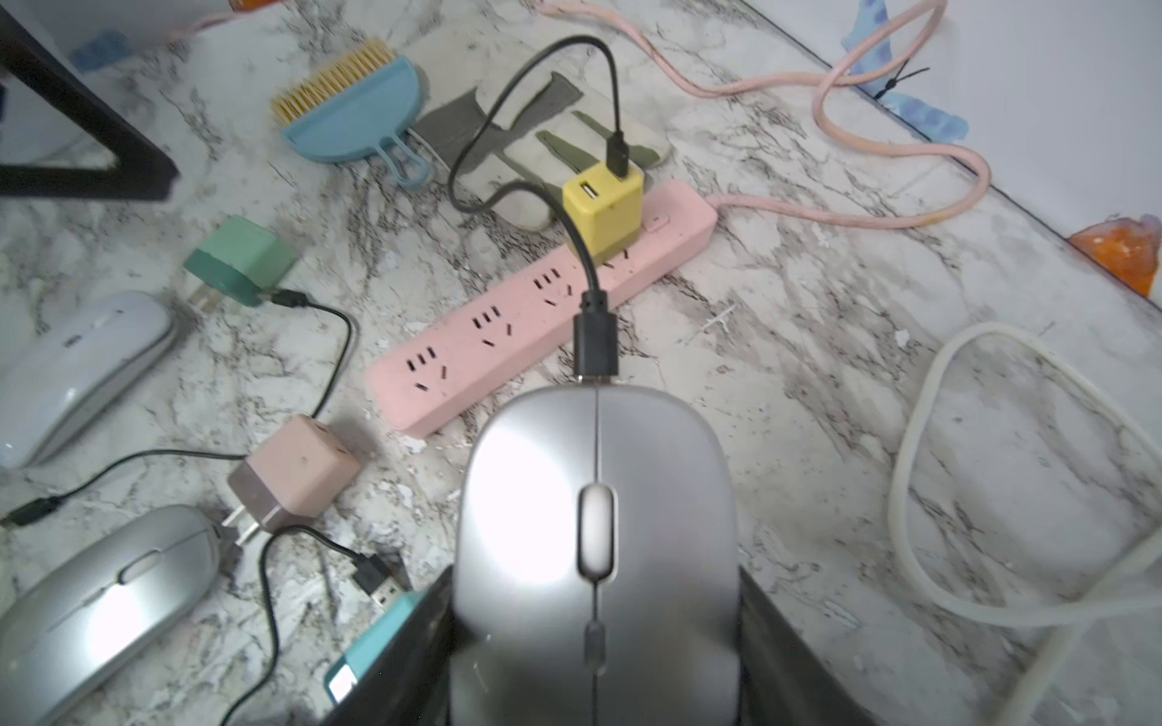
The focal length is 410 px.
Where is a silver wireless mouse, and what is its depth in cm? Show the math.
Pixel: (595, 576)
Endpoints: (456, 555), (737, 555)
Size in the image = 737 - 456 = 281 px
True size ≈ 5.4 cm
Distance from the camera = focal length * true size / size in the image = 410 * 5.4 / 281 = 7.9 cm
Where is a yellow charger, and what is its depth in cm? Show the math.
Pixel: (603, 200)
Endpoints: (590, 167), (632, 243)
Size in the image = sqrt((632 - 590)^2 + (243 - 167)^2) = 87 px
True size ≈ 4.8 cm
Distance from the camera = focal length * true size / size in the image = 410 * 4.8 / 87 = 22.6 cm
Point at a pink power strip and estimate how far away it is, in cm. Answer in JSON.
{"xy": [490, 339], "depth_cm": 23.2}
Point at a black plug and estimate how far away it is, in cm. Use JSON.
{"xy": [623, 170], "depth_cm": 21.1}
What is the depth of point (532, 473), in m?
0.080
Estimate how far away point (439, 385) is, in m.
0.222
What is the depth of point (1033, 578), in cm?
20.4
